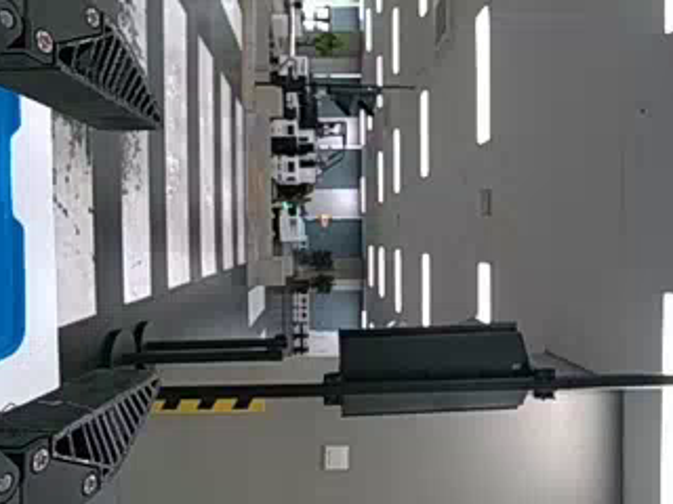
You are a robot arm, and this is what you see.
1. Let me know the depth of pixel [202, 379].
8.7 feet or so.
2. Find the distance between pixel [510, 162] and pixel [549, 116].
Roughly 2.3 feet in a straight line.
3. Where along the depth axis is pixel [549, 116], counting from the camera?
Close to 10.7 feet.
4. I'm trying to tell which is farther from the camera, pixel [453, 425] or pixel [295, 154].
Looks like pixel [295, 154].
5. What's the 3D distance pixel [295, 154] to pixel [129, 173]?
I get 24.3 feet.
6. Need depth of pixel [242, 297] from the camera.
The depth is 21.2 feet.
